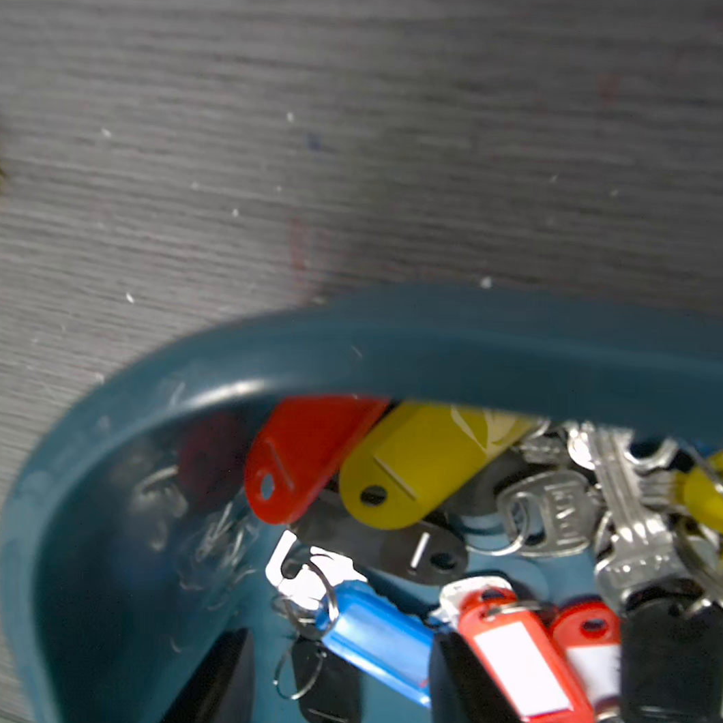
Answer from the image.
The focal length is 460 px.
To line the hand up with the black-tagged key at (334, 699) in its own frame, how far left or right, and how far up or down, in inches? Move the gripper 0.2 inches left and 2.0 inches down.
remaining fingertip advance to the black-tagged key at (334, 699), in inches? Close to 0.9 inches.
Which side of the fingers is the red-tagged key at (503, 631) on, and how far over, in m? Maybe 0.037 metres right.
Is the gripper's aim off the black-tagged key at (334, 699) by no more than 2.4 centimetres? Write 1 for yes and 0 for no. 0
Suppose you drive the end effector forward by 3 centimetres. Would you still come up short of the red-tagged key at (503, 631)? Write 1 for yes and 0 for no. 0
